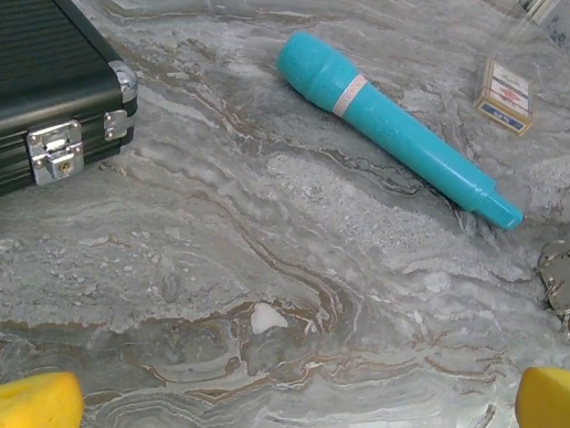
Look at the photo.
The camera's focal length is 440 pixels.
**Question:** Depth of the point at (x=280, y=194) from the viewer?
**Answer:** 30.5 cm

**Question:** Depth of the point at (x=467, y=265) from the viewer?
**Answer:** 32.4 cm

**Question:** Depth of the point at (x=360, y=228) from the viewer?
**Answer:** 31.1 cm

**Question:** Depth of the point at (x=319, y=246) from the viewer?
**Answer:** 29.1 cm

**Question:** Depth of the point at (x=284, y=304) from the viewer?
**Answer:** 25.7 cm

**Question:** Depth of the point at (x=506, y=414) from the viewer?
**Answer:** 26.3 cm

